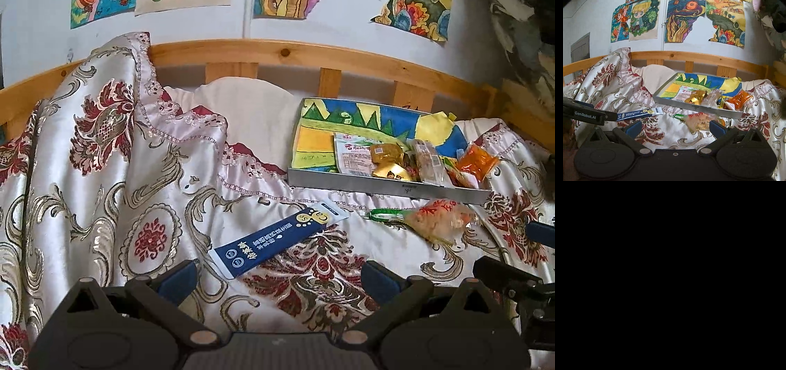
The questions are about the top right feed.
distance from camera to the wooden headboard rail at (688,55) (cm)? Around 56.2 cm
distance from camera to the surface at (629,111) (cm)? Around 35.8 cm
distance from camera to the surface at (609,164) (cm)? Around 3.7 cm
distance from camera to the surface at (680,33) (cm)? Around 57.8 cm
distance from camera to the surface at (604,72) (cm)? Around 42.3 cm
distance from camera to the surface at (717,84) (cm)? Around 49.5 cm
